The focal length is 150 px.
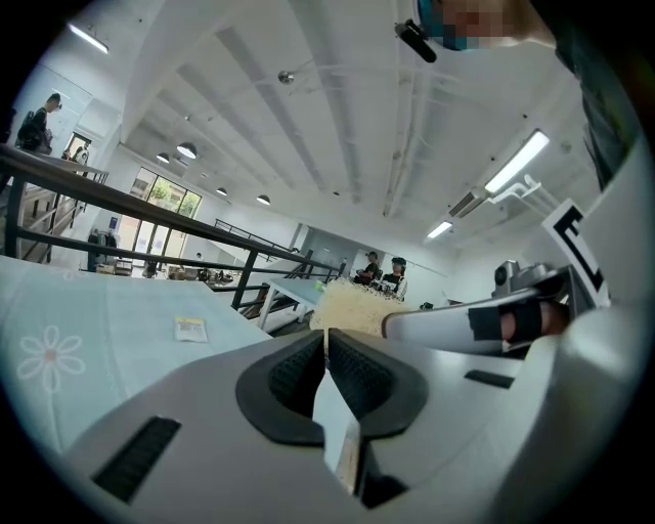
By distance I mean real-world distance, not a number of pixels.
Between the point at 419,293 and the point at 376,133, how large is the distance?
15.857ft

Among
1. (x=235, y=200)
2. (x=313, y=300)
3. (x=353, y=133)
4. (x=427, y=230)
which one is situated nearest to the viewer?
(x=313, y=300)

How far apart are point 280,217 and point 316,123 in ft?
12.405

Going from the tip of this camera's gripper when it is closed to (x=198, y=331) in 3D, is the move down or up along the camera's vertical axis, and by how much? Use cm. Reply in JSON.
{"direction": "down", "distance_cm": 15.5}

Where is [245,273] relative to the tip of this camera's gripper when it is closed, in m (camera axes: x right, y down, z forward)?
(-0.651, 0.081, 1.039)

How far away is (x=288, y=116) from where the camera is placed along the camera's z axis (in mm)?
2660

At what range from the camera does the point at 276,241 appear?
5.843 metres

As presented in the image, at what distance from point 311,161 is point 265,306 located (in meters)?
4.475

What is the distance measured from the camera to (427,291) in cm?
465.5

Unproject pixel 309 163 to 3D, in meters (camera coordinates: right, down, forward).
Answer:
(-0.485, -2.867, 4.270)

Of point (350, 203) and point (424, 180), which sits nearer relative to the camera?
point (424, 180)

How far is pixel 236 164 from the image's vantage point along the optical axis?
4637 mm

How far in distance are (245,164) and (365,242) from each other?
5.178 metres

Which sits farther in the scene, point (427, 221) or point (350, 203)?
point (350, 203)

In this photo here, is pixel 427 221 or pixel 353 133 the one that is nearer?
pixel 353 133

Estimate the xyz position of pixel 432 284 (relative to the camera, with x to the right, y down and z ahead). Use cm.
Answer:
(366.1, 92.7, 463.0)

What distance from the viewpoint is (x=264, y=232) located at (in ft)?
19.376

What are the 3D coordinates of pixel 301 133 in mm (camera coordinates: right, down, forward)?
(-581, -2989, 3118)

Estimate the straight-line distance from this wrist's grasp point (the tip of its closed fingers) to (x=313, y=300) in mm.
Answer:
1207

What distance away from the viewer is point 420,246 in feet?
15.892

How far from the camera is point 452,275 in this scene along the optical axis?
4.442 metres

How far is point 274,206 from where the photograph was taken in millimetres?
5945

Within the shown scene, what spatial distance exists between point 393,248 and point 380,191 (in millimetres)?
1975

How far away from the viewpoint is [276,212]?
5.904 m

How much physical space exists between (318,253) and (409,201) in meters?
3.630

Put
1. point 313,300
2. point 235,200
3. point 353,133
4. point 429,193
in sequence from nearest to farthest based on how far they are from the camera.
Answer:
point 313,300, point 353,133, point 429,193, point 235,200

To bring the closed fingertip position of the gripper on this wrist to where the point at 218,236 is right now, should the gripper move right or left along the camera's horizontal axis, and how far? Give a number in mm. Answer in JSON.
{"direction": "left", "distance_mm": 641}
